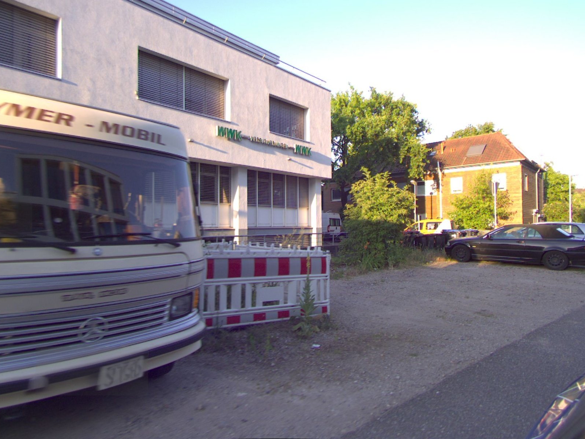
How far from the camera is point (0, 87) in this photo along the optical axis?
2.44m

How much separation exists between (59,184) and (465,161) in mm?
31861

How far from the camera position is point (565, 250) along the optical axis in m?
11.3

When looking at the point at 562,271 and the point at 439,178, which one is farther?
the point at 439,178

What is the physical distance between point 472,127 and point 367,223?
45.8 meters

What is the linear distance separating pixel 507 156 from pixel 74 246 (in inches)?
1270

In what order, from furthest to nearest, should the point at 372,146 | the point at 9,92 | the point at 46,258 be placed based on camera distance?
the point at 372,146
the point at 9,92
the point at 46,258

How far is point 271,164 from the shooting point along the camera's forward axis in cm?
1662

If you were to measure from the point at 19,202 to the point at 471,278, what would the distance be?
9.64 m

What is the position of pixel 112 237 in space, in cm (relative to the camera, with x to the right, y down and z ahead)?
(-131, 12, 257)

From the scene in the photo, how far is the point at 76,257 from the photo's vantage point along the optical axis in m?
2.38

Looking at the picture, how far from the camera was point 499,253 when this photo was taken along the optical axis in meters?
12.5

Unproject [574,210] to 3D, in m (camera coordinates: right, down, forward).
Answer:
(20.41, -0.60, 27.20)

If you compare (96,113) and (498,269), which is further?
(498,269)

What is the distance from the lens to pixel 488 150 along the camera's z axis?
99.3 ft

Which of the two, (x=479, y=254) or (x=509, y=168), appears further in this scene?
(x=509, y=168)

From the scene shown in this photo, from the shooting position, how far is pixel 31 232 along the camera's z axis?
97.0 inches

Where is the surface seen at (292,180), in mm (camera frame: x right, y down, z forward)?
(-24, -1951, 18984)

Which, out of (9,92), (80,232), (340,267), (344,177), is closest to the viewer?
(9,92)

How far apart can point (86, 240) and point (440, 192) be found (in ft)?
108

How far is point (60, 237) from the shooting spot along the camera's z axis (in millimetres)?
2294

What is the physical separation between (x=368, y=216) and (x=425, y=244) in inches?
177

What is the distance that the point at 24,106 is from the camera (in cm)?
245
